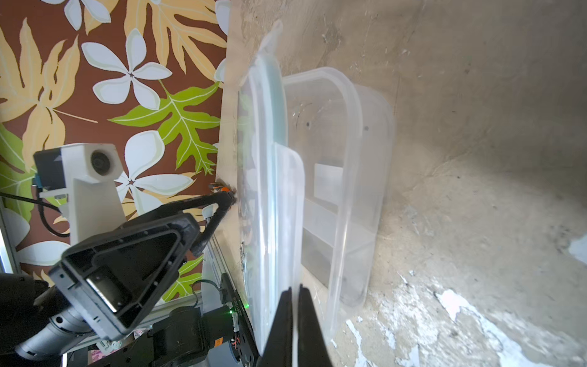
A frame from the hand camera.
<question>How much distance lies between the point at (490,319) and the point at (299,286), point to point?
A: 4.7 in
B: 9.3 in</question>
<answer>A: 4.7 in</answer>
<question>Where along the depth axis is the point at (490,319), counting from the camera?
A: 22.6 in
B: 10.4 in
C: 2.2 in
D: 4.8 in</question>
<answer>D: 4.8 in</answer>
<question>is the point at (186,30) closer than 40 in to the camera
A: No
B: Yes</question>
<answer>B: Yes</answer>
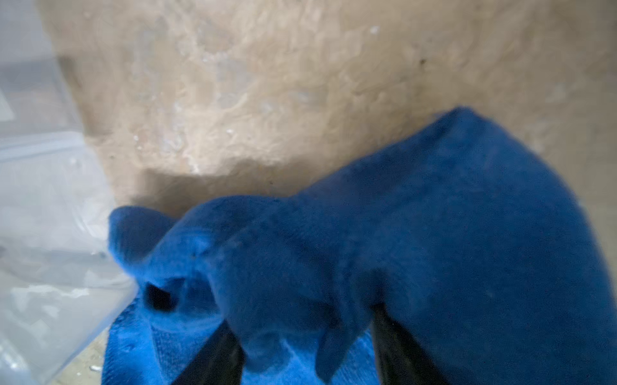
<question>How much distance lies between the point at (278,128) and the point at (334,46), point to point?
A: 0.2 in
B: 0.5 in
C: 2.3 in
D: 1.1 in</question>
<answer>D: 1.1 in</answer>
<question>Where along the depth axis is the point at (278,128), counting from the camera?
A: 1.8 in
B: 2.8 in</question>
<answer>B: 2.8 in</answer>
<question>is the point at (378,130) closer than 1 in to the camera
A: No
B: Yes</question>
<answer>A: No</answer>
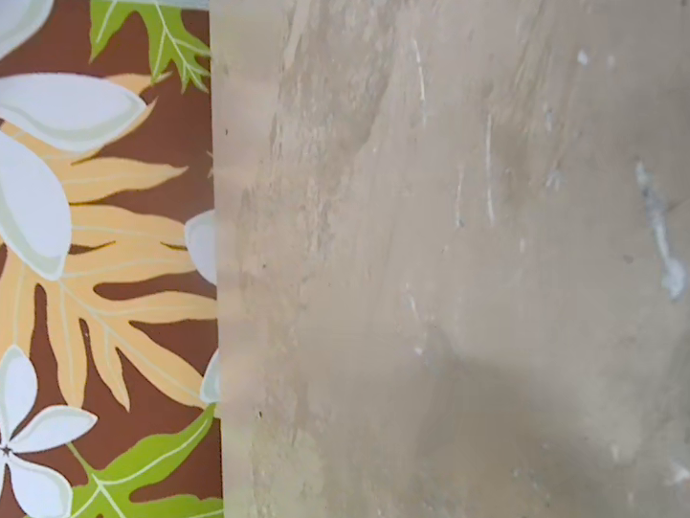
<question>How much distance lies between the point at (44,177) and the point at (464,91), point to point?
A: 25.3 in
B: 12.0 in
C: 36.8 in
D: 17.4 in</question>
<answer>D: 17.4 in</answer>
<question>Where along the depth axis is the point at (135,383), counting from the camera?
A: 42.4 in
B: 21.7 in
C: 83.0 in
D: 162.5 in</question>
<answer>B: 21.7 in</answer>
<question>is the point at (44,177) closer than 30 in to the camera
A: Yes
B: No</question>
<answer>A: Yes</answer>
